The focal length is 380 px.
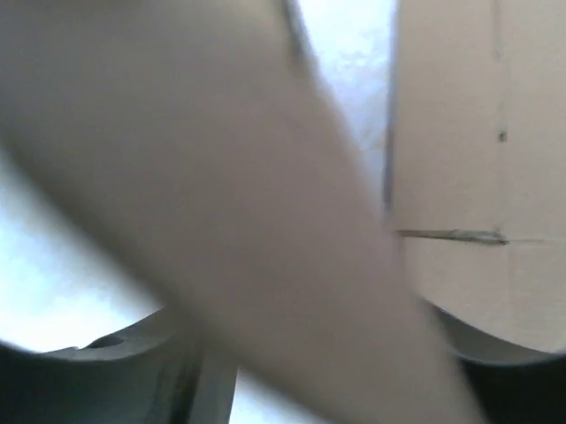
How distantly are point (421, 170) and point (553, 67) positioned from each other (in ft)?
0.35

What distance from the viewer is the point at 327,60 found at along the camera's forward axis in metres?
0.30

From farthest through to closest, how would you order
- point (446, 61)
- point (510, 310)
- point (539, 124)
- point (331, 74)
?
1. point (331, 74)
2. point (446, 61)
3. point (539, 124)
4. point (510, 310)

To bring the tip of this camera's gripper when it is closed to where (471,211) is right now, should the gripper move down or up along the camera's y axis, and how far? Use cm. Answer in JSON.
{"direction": "up", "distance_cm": 2.2}

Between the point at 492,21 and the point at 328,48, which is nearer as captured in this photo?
the point at 492,21

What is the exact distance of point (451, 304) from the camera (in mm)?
195

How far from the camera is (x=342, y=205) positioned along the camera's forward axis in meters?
0.18

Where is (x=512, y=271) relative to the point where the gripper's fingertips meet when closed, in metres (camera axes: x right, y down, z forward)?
(0.116, 0.011, 0.048)

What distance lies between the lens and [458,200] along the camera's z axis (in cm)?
20.8

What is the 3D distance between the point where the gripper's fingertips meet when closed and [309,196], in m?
0.05

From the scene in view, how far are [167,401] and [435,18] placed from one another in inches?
10.61

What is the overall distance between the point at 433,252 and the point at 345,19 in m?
0.21

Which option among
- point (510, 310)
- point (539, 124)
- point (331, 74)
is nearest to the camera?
point (510, 310)

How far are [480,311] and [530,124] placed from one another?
0.379ft

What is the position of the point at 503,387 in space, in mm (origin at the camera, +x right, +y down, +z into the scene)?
(27, 21, 43)

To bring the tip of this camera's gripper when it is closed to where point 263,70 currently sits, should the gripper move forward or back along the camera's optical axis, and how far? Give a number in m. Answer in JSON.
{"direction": "forward", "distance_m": 0.066}

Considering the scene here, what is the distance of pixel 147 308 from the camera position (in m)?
0.29

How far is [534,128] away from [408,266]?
114 mm

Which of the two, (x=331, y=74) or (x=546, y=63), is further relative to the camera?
(x=331, y=74)

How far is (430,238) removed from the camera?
8.18 inches

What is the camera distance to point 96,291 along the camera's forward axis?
30.4 cm

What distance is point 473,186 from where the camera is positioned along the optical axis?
20.8 centimetres

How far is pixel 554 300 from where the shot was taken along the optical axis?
0.614ft

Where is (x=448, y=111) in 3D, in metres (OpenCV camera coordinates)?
(0.102, -0.061, 0.226)

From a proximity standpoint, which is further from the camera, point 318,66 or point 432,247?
point 318,66

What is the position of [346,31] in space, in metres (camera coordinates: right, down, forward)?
(0.051, -0.145, 0.303)
